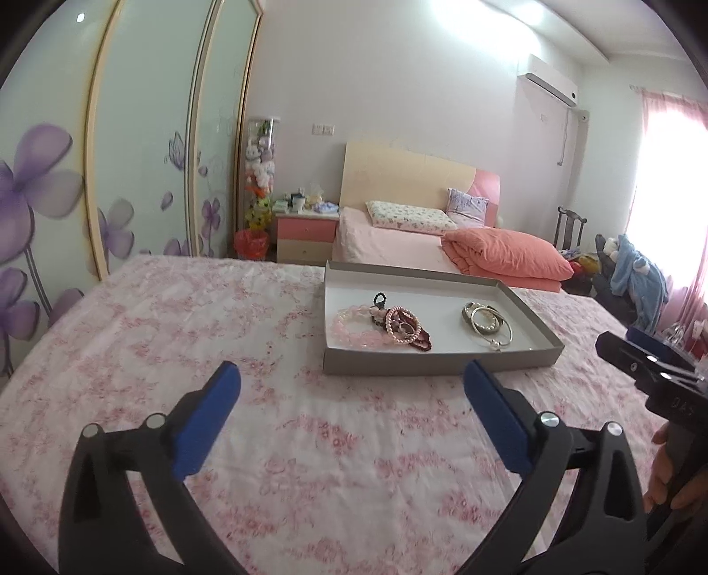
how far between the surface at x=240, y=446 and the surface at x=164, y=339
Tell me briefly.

It comes to 169 mm.

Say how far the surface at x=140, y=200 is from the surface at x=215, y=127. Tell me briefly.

The distance is about 872 mm.

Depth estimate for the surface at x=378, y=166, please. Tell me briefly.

Depth: 2082 mm.

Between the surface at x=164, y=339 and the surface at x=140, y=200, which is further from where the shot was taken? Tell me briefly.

Looks like the surface at x=140, y=200.

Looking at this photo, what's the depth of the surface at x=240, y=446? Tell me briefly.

175 mm.

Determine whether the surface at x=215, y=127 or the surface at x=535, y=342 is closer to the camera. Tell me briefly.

The surface at x=535, y=342 is nearer the lens.

